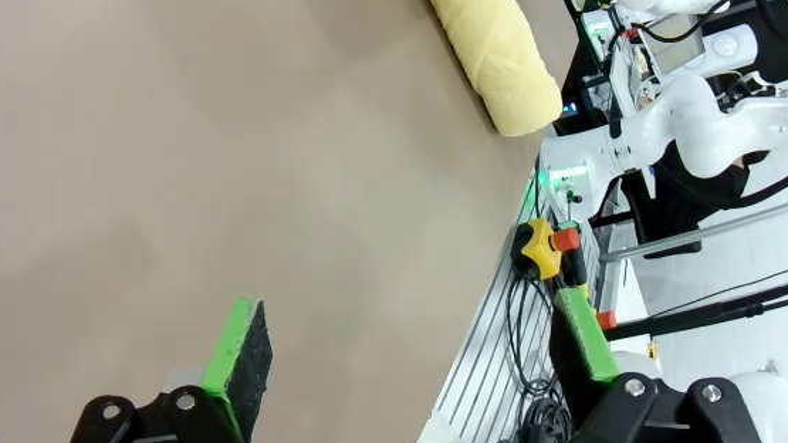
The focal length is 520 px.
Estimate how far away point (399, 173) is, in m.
0.384
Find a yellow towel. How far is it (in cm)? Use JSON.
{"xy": [487, 27], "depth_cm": 48.9}
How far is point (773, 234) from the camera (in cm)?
243.7
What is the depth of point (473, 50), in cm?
50.1
